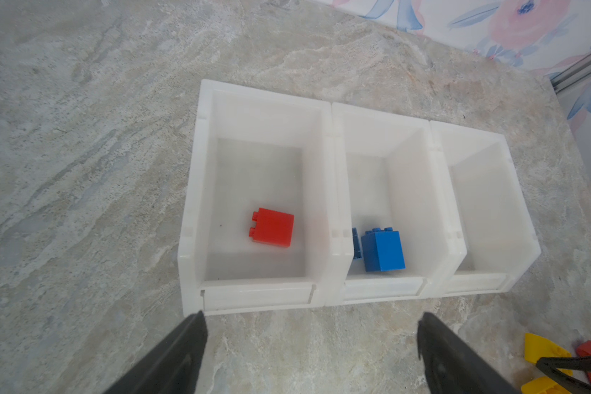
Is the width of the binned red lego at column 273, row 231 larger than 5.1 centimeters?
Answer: No
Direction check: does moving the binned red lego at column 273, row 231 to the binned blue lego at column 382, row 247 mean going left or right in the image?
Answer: Right
